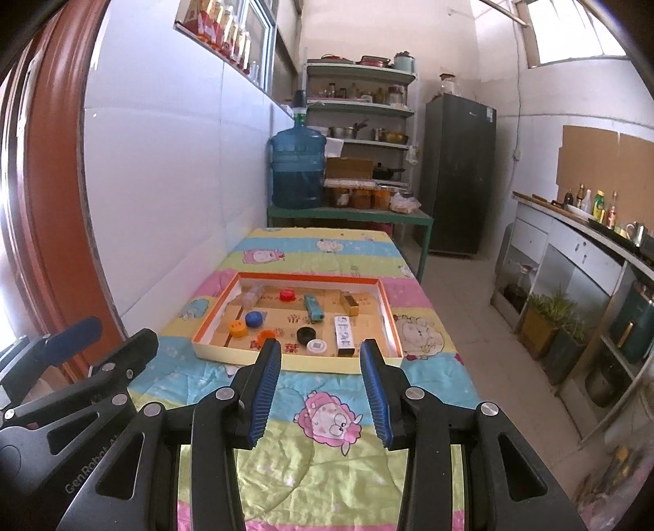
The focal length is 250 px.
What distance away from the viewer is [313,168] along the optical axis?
1127 mm

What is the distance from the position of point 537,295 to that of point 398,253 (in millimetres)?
986

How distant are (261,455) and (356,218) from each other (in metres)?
1.09

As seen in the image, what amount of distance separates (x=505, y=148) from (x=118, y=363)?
269.6cm

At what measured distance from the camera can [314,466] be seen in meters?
0.21

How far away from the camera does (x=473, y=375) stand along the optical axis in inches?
37.23

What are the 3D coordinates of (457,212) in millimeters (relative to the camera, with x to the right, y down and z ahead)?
(1206, -605, 1978)

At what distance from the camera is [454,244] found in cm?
212.7

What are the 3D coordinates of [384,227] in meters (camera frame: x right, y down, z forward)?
(0.472, -0.398, 1.852)

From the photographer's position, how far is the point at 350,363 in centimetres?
32.4

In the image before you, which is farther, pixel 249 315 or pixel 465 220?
pixel 465 220

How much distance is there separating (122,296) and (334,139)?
144.9cm

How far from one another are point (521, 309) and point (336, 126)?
86.06 inches

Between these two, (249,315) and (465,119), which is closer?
(249,315)

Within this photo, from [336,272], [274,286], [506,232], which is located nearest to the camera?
[274,286]

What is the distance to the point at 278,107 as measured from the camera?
1132 mm

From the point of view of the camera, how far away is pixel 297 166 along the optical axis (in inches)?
43.85

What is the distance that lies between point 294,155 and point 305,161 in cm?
6.2

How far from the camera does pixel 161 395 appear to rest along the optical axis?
0.873 ft

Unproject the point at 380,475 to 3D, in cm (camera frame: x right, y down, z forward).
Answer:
(6.1, 20.6, 20.1)

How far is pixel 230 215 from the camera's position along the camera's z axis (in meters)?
0.72

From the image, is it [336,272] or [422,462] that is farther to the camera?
[336,272]

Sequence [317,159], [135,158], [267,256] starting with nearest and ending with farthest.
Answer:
[135,158]
[267,256]
[317,159]
